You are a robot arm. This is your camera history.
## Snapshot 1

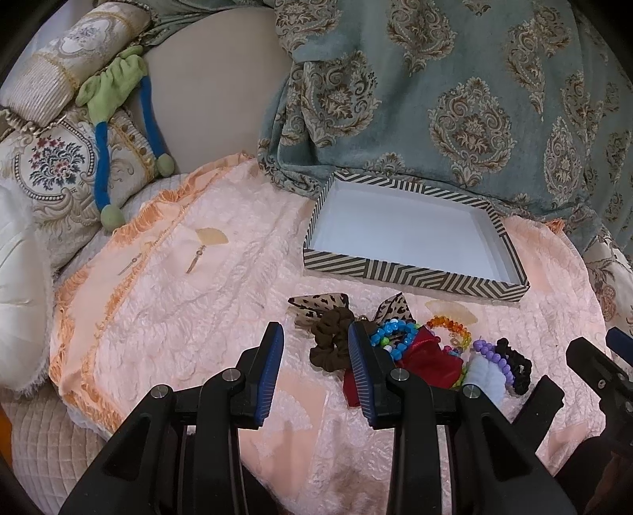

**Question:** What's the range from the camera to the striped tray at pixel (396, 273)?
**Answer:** Roughly 286 millimeters.

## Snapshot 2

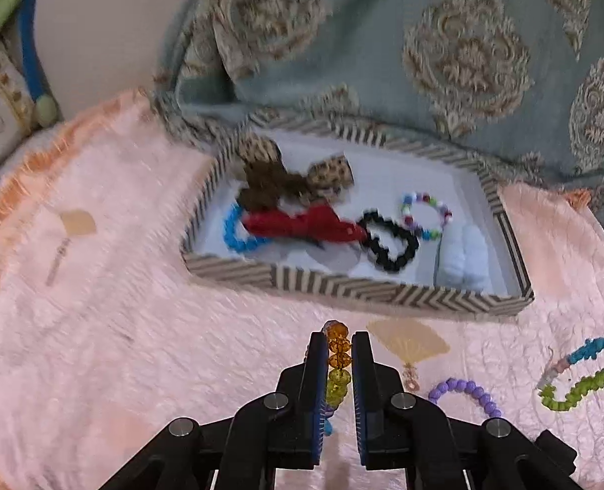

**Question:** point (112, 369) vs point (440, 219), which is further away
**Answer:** Farther: point (440, 219)

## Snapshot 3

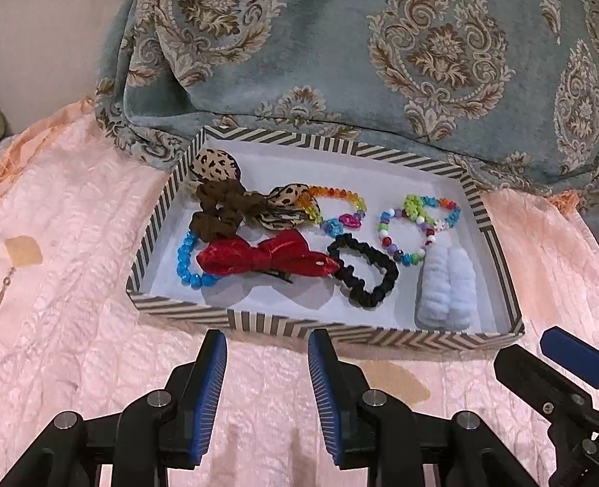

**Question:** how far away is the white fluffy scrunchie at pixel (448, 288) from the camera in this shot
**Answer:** Close to 239 millimeters.

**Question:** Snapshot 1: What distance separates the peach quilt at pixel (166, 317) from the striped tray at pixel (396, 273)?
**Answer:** Just about 287 millimeters.

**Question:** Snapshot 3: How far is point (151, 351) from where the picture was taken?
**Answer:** 204 millimeters from the camera.

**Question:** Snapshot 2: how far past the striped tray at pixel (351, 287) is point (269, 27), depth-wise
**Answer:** It's 122 millimeters farther away.

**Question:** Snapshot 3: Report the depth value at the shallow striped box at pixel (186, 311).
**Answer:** About 208 millimeters.

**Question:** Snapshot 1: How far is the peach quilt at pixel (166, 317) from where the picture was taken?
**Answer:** Roughly 252 millimeters from the viewpoint.

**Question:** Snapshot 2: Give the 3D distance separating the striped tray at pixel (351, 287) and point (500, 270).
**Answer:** Just about 191 millimeters.

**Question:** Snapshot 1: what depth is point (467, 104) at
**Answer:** The camera is 362 millimeters from point (467, 104).

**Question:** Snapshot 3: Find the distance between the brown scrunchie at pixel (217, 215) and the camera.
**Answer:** 267 millimeters from the camera.

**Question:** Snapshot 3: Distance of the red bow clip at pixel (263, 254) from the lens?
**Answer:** Looks like 246 millimeters.

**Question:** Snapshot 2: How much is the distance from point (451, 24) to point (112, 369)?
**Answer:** They're about 564 millimeters apart.

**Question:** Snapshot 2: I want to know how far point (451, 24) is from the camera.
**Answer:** Point (451, 24) sits about 323 millimeters away.

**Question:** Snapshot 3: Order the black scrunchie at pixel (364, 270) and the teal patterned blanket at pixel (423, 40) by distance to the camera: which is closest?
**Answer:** I'd say the black scrunchie.

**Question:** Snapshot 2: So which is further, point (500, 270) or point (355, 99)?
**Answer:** Point (355, 99) is further away.

